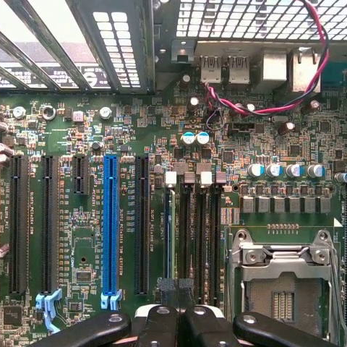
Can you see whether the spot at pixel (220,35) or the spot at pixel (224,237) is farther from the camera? spot at pixel (224,237)
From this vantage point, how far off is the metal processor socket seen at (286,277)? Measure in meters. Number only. 0.194
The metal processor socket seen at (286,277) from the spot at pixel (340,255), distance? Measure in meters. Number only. 0.043
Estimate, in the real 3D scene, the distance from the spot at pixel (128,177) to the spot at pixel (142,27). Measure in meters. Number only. 0.105
